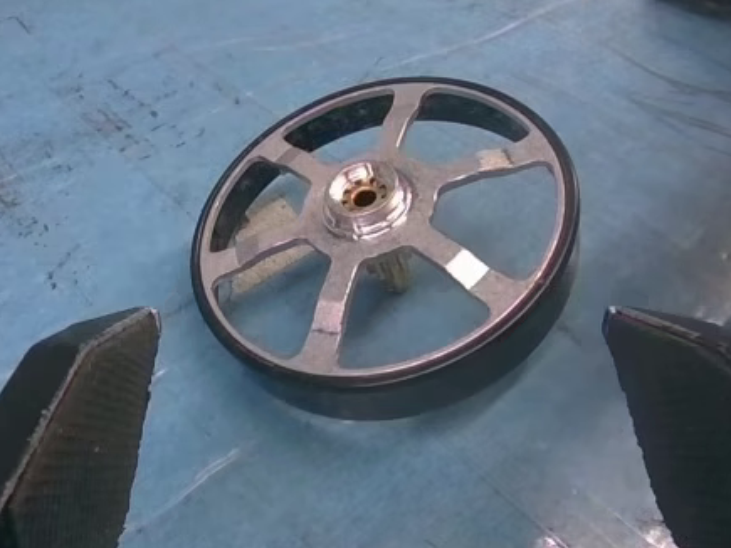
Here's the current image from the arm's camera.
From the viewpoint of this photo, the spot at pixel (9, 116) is twenty-one centimetres away.
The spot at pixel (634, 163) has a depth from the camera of twenty centimetres.
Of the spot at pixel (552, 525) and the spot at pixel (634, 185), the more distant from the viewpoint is the spot at pixel (634, 185).
